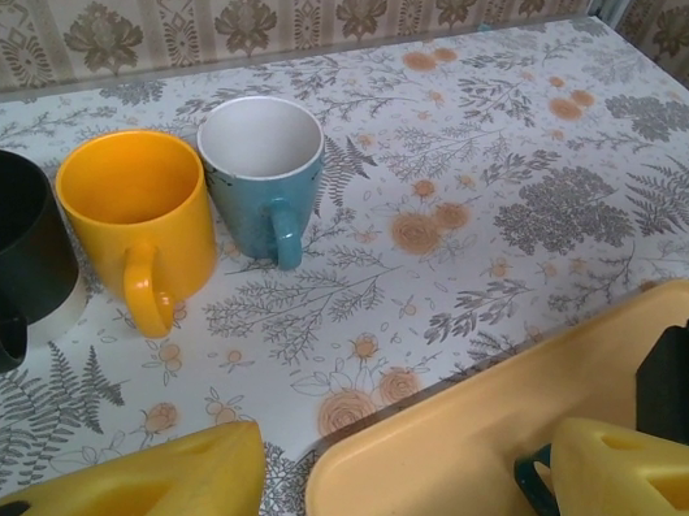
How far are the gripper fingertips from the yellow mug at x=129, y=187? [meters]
~0.313 meters
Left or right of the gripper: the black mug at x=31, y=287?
left
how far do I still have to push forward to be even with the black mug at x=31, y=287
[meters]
~0.175 meters
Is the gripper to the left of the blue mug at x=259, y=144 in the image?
no
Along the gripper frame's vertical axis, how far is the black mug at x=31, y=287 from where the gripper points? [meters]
0.066 meters down
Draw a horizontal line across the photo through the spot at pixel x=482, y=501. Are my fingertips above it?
yes
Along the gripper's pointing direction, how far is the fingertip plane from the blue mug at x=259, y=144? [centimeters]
~29.5 centimeters
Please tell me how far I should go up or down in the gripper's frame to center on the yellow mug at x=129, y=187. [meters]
0.033 meters down
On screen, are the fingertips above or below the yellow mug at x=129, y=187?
below
